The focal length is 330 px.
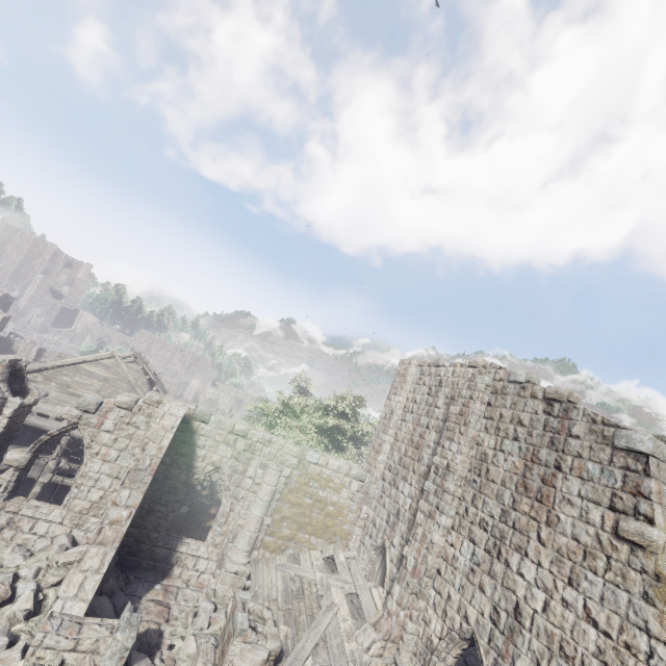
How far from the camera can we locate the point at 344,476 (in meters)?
15.5

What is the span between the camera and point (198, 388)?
60312mm

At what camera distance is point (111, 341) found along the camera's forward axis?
76.6 meters

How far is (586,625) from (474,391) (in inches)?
259

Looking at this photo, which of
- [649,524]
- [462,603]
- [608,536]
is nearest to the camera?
[649,524]

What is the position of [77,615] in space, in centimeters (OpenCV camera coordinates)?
(-641, 709, 835)

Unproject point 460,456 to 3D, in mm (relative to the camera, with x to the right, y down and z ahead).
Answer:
(4402, 4259, 11500)

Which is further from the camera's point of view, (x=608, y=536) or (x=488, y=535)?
(x=488, y=535)

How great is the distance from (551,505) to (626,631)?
101 inches

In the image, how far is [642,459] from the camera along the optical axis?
24.5ft

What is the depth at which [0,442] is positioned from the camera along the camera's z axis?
11.4m

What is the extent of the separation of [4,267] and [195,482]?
95.7m

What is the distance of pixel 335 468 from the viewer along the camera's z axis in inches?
602

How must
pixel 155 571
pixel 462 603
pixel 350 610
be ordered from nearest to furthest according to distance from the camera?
pixel 462 603 → pixel 350 610 → pixel 155 571

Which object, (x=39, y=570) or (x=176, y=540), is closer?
(x=39, y=570)

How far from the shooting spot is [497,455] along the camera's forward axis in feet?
35.1

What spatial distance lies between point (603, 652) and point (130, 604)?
12458 millimetres

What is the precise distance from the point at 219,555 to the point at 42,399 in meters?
12.7

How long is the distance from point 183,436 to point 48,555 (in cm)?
502

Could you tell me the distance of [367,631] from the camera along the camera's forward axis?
420 inches

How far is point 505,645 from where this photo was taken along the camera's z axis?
823 cm

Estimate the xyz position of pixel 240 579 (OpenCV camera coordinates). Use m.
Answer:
(-3.57, 9.54, 12.91)

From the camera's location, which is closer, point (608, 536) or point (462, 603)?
point (608, 536)
